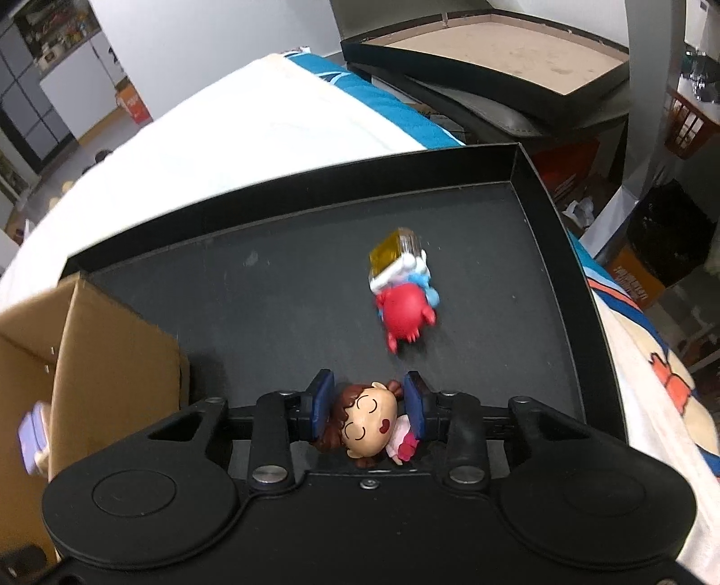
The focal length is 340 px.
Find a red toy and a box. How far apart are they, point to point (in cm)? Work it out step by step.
Red toy: at (403, 305), depth ≈ 15.8 cm
Box: at (133, 360), depth ≈ 12.8 cm
Offset in the image plane ≈ 13.0 cm
Depth offset = 15.8 − 12.8 = 3.0 cm
Distance = √(offset in the image plane² + depth offset²) = √(13.0² + 3.0²) = 13.3 cm
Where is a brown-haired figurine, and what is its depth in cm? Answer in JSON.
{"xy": [363, 421], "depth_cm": 12.2}
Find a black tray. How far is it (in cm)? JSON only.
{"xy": [258, 285], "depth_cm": 21.0}
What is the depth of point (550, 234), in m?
0.17
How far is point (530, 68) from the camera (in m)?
0.34
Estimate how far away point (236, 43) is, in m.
1.01
